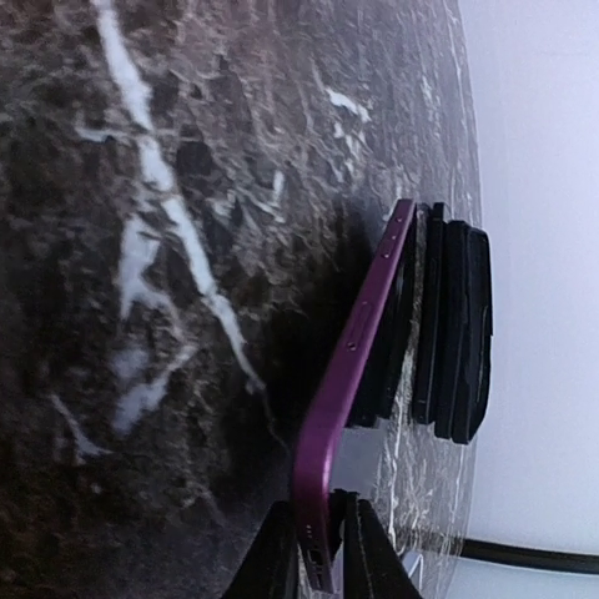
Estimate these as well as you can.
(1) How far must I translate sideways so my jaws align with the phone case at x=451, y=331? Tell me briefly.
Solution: About 8.2cm to the right.
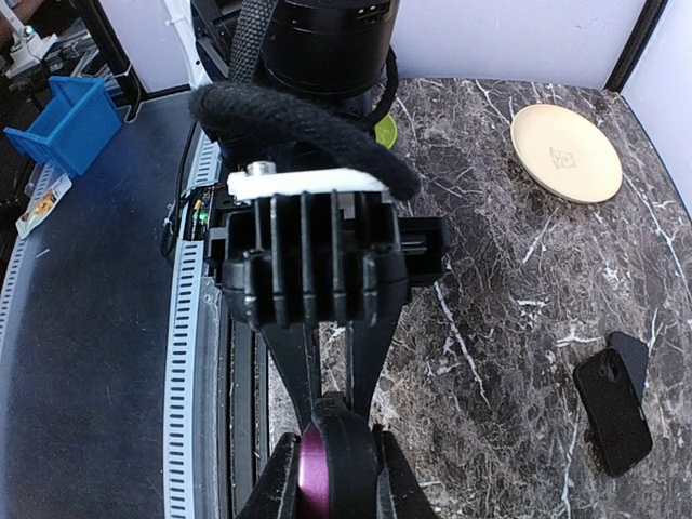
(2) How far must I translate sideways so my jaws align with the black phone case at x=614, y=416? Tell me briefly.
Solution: About 32.5cm to the right.
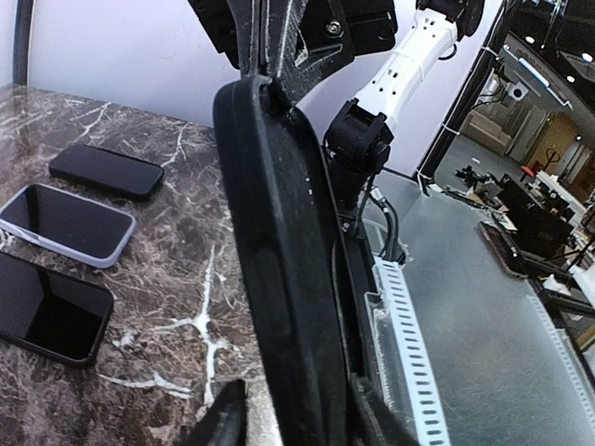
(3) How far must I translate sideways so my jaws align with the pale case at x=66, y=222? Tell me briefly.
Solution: About 23.0cm to the left.
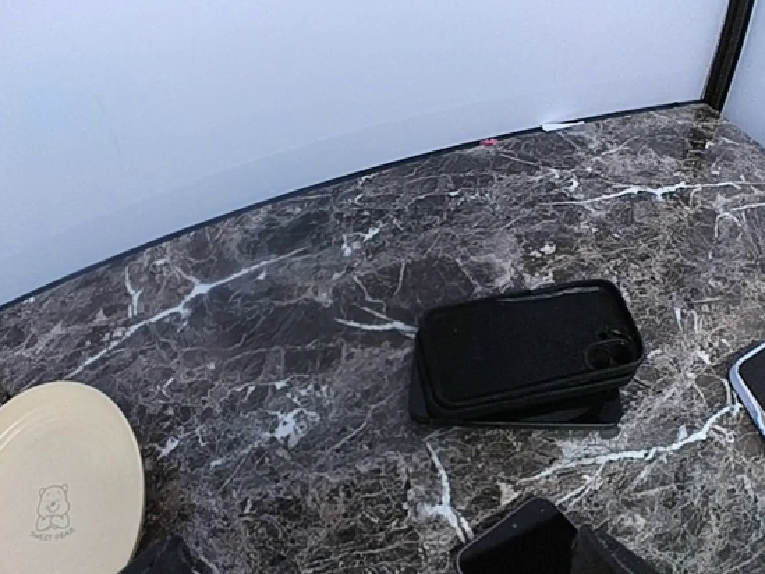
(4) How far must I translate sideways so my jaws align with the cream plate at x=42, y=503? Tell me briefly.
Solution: About 25.2cm to the left.
